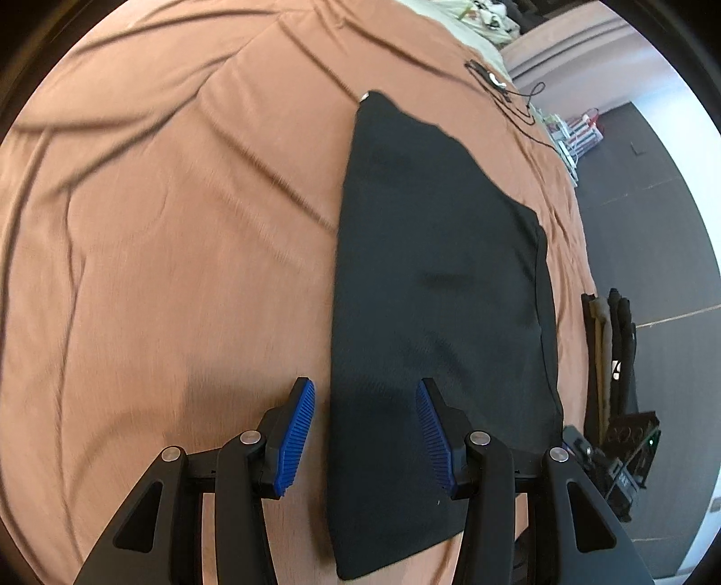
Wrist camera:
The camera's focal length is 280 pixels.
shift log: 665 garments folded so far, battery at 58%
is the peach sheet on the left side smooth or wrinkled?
Wrinkled
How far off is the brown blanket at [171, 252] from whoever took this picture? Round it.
About 10 cm
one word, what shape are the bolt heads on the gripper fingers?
Round
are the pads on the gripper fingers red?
No, they're blue.
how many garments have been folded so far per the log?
665 garments
